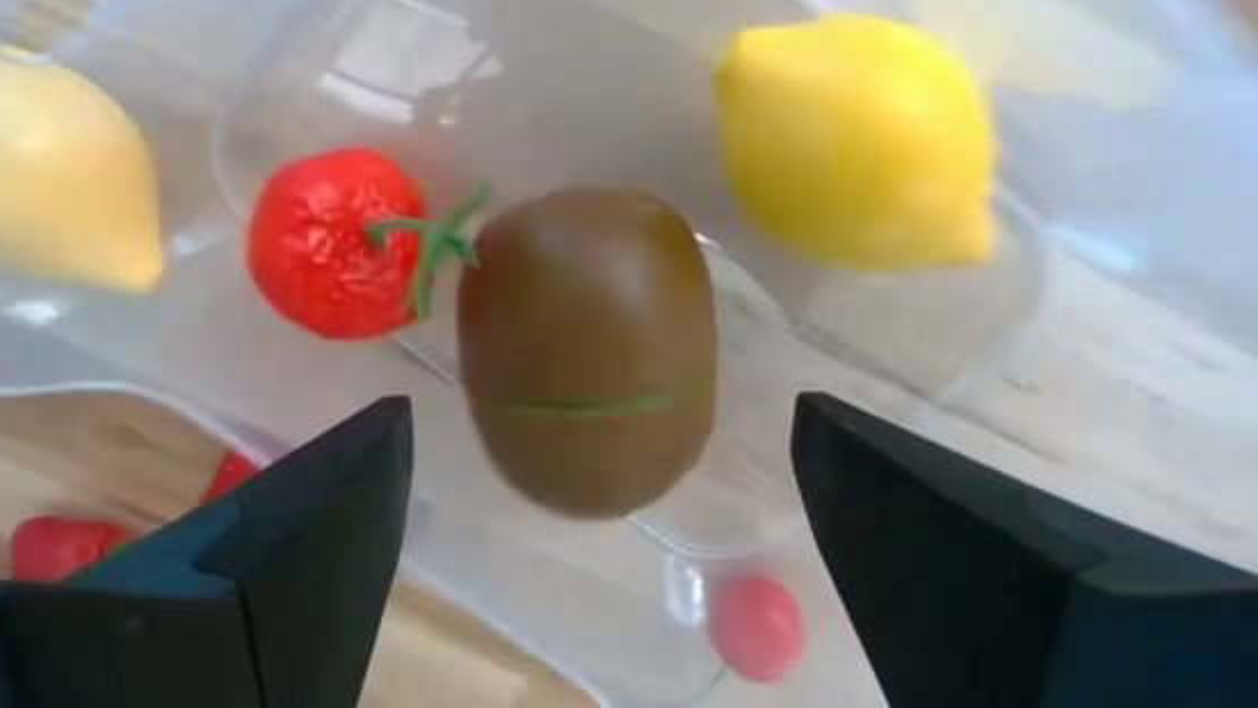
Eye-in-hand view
(1) Slicing the image top to bottom at a point between the brown fruit at (587, 343) and the yellow lemon, would the brown fruit at (587, 343) be in the left or right half?
Solution: Left
(2) For a vector drawn from the red fruit at (339, 240) to the yellow lemon in image coordinates, does its horizontal component point left or right?
Solution: Right
(3) Going straight to the red fruit at (339, 240) from the brown fruit at (587, 343), does the wrist move toward the image's right or left side?
Solution: Left
